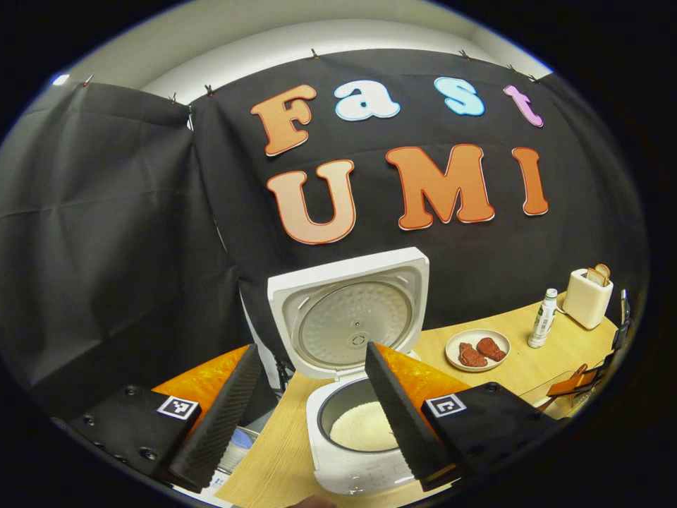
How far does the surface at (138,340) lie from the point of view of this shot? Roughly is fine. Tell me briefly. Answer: About 15 in from the camera.
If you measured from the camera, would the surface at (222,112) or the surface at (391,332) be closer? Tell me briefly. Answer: The surface at (391,332), by the look of it.
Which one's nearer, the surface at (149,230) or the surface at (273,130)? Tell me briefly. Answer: The surface at (149,230), by the look of it.
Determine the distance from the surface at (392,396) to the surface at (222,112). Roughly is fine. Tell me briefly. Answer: Best guess: 48 in.
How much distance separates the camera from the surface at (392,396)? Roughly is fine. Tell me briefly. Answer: 3 in, roughly.
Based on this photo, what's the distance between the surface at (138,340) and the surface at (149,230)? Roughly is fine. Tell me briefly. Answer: Roughly 15 in in a straight line.
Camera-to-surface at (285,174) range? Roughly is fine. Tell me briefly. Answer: 31 in.
